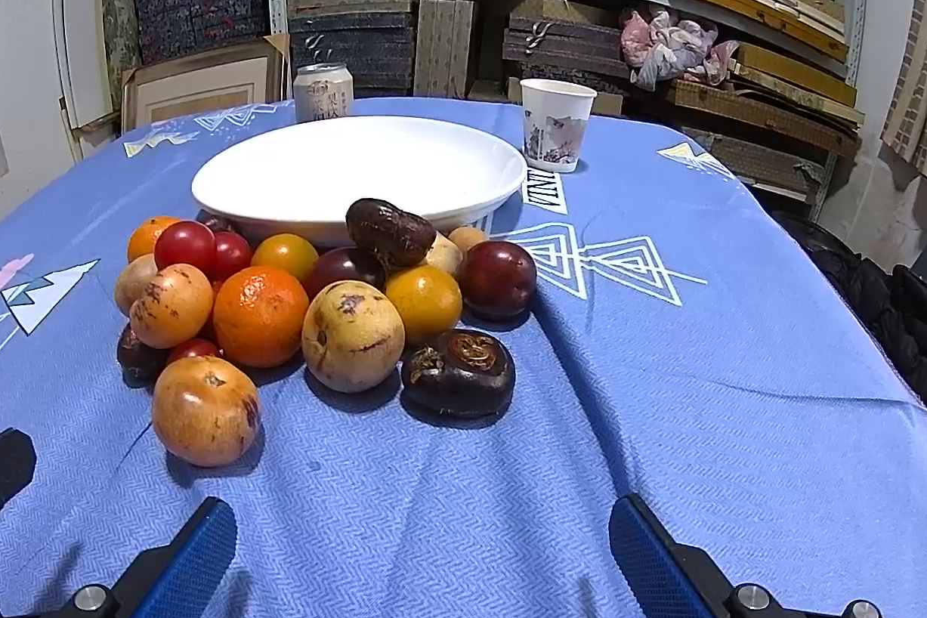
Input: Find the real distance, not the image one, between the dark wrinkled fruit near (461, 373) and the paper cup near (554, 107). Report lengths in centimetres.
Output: 31.3 centimetres
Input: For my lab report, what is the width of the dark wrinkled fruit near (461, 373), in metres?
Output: 0.044 metres
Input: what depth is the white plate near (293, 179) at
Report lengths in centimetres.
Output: 36.2 centimetres
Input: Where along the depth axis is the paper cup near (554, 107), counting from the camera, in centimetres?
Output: 35.8 centimetres
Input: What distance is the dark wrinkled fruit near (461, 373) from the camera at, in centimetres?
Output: 18.0 centimetres
